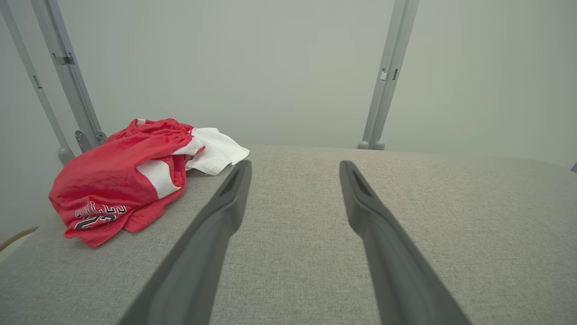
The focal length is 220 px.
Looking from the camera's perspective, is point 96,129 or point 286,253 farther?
point 96,129

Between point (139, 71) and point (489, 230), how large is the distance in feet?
2.88

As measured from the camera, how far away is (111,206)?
0.25 metres

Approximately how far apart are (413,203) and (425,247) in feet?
0.26

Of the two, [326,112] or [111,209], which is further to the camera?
[326,112]

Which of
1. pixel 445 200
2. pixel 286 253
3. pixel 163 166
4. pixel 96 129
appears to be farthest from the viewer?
pixel 96 129

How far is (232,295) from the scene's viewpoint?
8.17 inches

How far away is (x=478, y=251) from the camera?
0.25 metres

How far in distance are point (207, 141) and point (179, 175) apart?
0.11 m

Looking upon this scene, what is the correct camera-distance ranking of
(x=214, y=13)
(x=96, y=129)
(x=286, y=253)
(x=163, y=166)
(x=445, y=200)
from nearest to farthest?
(x=286, y=253), (x=163, y=166), (x=445, y=200), (x=214, y=13), (x=96, y=129)

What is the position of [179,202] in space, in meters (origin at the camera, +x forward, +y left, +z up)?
(0.303, 0.150, -0.066)

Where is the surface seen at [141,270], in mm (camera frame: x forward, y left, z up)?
(222, 152, -120)

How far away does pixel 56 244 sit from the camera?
0.793 ft

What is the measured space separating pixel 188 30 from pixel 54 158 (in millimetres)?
510

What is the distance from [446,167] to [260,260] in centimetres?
40.3

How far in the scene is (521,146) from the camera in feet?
2.57

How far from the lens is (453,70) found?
66.1 centimetres

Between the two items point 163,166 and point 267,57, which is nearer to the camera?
point 163,166

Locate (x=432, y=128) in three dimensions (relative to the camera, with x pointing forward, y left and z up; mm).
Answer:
(758, -506, 92)

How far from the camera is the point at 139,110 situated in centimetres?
70.4

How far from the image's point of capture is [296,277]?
22.4 cm

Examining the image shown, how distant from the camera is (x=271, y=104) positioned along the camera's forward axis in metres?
0.70

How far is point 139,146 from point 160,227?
0.352 ft
